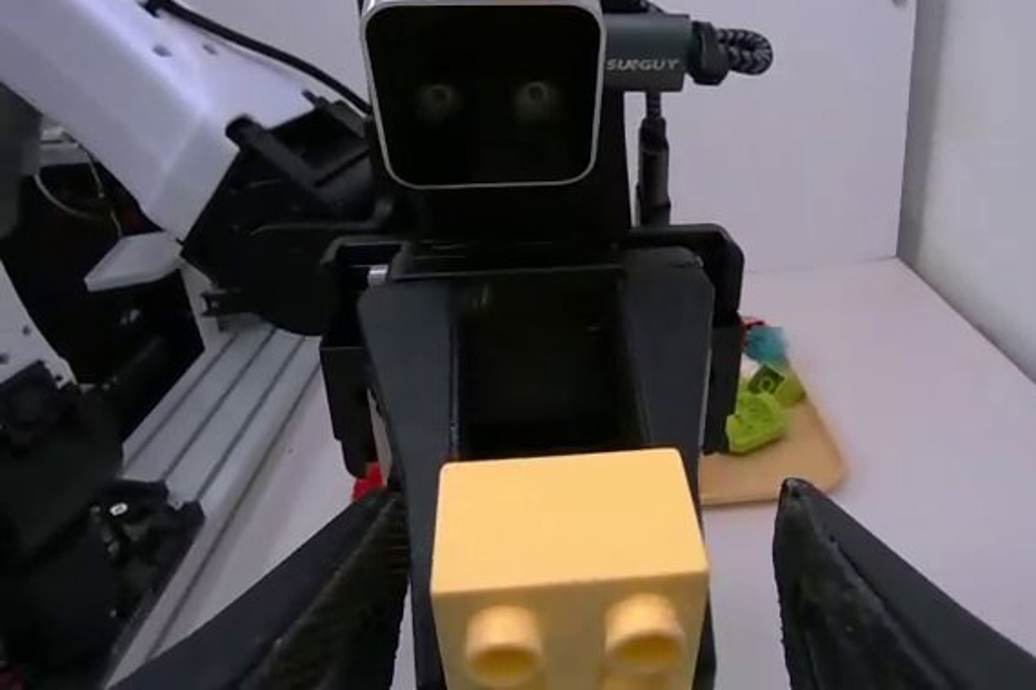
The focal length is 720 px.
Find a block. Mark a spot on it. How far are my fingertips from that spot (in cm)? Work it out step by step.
Where the fingertips would meet: at (588, 523), depth ~ 9.5 cm
Block: at (567, 536), depth ~ 8.2 cm
Forward = object depth - fingertip depth = 8.2 - 9.5 = -1.3 cm
Right of the fingertips ~ -0.2 cm
Down from the fingertips ~ -0.3 cm
Distance = sqrt(forward**2 + right**2 + down**2) = sqrt((-1.3)**2 + (-0.2)**2 + (-0.3)**2) = 1.3 cm
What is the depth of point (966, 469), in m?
0.53
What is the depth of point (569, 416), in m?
0.17
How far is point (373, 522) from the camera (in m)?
0.08
